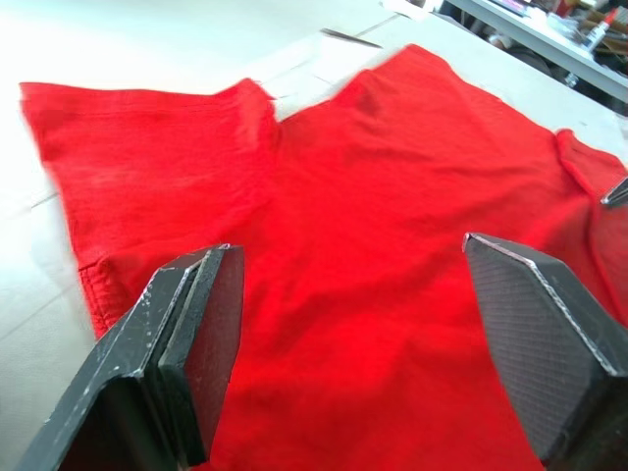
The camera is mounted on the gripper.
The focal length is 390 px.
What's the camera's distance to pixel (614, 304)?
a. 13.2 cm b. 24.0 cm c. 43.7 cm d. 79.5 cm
b

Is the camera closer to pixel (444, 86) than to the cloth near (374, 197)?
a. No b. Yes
a

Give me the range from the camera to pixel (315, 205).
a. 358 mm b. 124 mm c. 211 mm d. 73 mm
c

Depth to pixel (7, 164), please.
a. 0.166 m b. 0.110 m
a

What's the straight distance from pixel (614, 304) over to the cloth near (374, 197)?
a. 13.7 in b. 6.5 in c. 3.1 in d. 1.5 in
b

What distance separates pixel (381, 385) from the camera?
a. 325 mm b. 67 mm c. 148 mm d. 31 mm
c

